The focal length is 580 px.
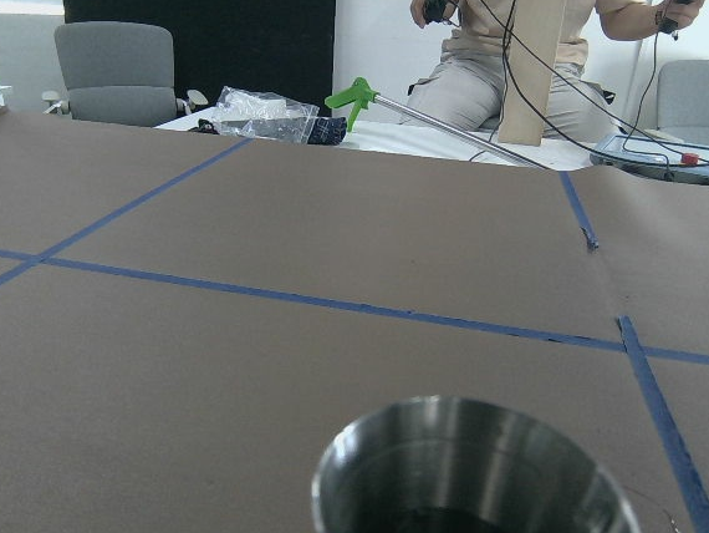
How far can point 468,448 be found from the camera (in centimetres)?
10.9

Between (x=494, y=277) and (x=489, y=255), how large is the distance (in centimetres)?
3.9

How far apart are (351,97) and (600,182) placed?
0.749 m

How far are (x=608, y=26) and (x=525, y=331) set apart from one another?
1540mm

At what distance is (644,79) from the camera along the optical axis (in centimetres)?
235.0

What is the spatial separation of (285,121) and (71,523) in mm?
888

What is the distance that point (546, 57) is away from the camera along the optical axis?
3.934ft

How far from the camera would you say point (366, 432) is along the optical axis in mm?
103

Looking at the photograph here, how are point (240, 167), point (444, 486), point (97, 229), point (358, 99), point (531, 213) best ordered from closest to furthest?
1. point (444, 486)
2. point (97, 229)
3. point (531, 213)
4. point (240, 167)
5. point (358, 99)

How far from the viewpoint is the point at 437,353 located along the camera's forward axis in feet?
1.089

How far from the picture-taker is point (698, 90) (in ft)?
7.186

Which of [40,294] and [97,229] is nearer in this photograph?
[40,294]

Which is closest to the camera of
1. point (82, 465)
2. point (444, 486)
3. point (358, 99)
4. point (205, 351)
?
point (444, 486)

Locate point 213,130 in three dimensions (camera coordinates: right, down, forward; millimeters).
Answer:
(-245, -237, 1003)

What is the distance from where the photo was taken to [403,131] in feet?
4.426

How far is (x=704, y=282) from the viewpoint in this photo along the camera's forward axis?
1.425 feet

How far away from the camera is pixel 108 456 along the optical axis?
250mm

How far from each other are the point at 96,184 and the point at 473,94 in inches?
48.05

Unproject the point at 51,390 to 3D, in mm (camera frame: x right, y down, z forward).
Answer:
(-150, 61, 288)

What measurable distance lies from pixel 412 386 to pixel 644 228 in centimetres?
34.7

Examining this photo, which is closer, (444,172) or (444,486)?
(444,486)

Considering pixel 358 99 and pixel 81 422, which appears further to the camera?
pixel 358 99

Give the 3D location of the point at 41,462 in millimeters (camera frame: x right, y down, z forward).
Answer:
(-131, 82, 245)
